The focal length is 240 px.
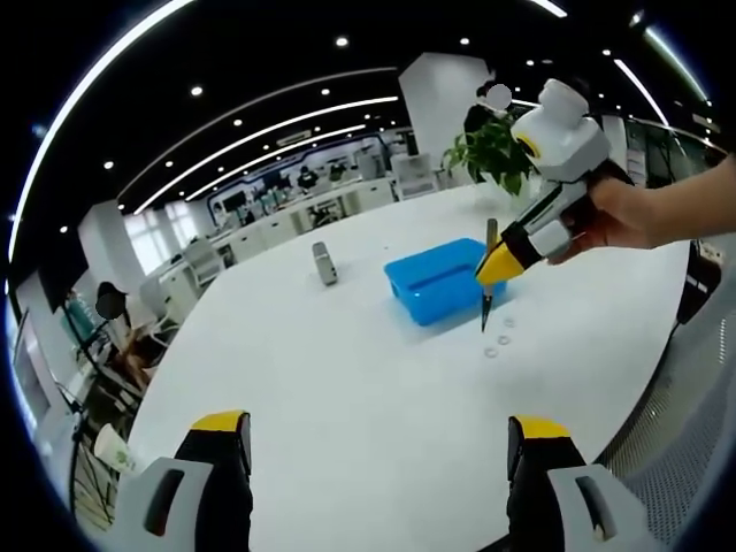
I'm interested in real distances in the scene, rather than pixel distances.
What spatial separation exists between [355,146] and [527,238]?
5.364 metres

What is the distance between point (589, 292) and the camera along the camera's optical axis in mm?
273

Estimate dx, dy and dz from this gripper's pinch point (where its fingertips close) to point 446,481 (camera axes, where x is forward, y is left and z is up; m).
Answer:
(0.036, -0.050, -0.090)

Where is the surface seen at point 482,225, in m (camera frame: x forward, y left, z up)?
(0.590, -0.270, 0.192)

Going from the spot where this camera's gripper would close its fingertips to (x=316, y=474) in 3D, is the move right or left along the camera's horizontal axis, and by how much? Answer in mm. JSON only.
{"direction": "left", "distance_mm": 64}

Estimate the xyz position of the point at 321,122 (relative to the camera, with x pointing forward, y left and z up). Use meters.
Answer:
(3.929, 1.233, 3.610)

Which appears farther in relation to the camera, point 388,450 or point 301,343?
point 301,343

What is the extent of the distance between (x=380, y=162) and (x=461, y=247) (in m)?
3.198

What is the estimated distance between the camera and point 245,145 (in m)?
3.710

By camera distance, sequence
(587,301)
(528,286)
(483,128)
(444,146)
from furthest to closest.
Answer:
(444,146), (483,128), (528,286), (587,301)

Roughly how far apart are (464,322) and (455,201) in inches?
28.19

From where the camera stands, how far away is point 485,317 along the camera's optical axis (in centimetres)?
23.7

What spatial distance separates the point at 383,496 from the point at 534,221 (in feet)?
0.842

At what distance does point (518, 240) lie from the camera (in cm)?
17.2

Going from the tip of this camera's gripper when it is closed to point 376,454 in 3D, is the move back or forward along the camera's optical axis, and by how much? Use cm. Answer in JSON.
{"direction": "forward", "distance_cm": 7.3}

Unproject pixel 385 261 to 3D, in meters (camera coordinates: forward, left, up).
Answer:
(0.537, -0.010, 0.081)

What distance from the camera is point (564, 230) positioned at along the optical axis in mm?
138

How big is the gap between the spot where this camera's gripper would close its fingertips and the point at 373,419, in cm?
12.6

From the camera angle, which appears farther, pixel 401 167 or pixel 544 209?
pixel 401 167

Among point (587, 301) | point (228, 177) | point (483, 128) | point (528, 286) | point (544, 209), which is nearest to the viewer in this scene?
point (544, 209)

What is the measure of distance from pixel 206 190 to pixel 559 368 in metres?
6.435

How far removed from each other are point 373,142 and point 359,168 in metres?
1.999

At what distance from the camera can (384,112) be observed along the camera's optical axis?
4.023 metres

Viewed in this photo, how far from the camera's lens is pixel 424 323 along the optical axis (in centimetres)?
32.2

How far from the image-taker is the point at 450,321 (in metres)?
0.318

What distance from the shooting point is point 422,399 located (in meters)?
0.230

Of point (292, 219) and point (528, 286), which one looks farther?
point (292, 219)
